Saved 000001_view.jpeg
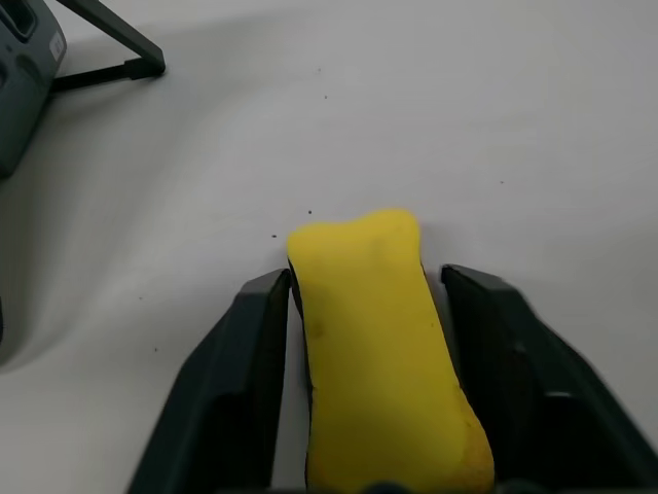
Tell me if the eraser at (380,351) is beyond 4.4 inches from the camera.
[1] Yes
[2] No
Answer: 2
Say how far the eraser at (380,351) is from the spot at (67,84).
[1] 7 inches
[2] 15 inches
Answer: 1
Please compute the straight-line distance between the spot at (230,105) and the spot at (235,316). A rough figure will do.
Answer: 4 inches
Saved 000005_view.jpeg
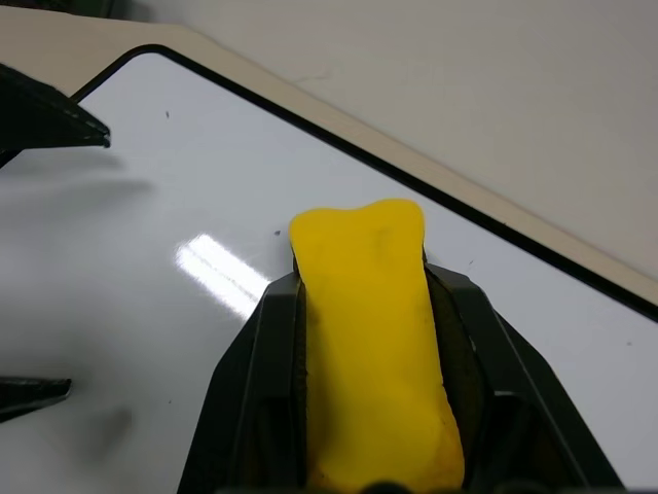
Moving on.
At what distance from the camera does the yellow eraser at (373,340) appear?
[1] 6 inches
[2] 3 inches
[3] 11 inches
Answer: 2
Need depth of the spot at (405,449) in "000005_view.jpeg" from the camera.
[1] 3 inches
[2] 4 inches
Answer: 1
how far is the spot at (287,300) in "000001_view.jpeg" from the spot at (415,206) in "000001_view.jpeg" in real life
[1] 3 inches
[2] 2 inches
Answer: 2
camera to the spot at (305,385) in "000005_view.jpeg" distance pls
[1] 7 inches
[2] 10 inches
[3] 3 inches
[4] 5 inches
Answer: 3
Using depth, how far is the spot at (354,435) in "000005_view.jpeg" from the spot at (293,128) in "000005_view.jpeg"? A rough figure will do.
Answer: 4 inches
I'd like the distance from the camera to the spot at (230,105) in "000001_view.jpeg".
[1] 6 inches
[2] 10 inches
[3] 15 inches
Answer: 1
